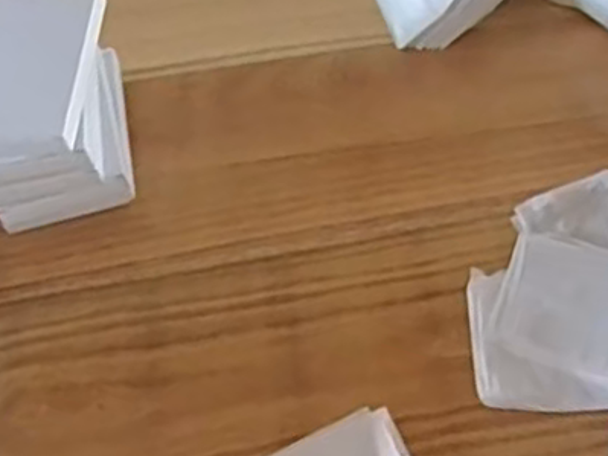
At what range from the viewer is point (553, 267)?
0.58 m

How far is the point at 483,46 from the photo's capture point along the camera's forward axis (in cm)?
68.5

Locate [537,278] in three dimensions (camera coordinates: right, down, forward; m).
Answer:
(0.152, 0.032, 0.578)

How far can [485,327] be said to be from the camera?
0.57 m

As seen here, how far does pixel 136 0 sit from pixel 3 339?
11.60 inches

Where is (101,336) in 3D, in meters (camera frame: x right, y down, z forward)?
(-0.131, 0.069, 0.601)

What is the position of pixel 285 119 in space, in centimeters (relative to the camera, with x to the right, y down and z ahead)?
(-1.2, -8.2, 67.2)

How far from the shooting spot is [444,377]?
1.863 feet

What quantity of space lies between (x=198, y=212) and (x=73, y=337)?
0.392ft

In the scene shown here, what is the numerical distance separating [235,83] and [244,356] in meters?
0.22

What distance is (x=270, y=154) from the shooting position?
65.9 centimetres

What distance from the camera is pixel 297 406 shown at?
569 mm

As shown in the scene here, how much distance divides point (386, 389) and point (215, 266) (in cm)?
14.4

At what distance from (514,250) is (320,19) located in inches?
10.26

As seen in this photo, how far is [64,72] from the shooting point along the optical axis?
56.4 centimetres

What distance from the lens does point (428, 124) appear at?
0.66 metres

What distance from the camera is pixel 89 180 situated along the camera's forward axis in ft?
1.92
